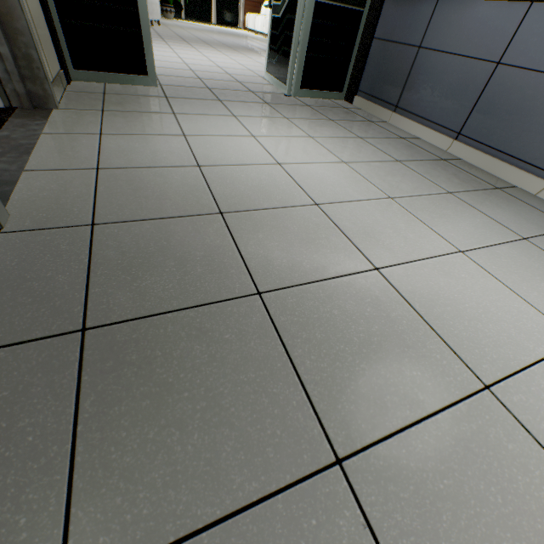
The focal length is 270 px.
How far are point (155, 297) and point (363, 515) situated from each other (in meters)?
0.73

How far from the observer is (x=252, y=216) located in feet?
4.08

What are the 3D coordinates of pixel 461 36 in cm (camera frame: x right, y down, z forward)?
(154, -192, 221)

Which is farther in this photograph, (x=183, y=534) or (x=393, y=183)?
(x=393, y=183)

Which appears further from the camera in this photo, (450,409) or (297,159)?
(297,159)

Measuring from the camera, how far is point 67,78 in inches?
92.4

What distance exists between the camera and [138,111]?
2100mm

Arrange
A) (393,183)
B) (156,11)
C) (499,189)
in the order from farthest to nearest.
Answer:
1. (156,11)
2. (499,189)
3. (393,183)

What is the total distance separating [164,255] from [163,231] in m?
0.15

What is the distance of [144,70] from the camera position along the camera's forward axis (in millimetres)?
2637

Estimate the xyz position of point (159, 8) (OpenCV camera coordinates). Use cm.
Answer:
(-323, -753, 779)

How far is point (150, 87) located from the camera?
2.68m

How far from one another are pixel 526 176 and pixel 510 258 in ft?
3.87

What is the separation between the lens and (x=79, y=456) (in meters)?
0.53

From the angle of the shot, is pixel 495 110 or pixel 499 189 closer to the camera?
pixel 499 189

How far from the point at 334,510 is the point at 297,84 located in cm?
379

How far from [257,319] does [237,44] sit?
893cm

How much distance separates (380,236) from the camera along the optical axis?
1.26 meters

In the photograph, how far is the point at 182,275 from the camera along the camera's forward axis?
92 cm

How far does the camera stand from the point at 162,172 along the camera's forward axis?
1.43 m

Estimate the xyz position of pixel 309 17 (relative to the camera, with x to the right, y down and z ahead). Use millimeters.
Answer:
(392, -2638, 2818)

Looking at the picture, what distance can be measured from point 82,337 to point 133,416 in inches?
10.5

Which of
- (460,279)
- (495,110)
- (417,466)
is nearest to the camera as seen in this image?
(417,466)
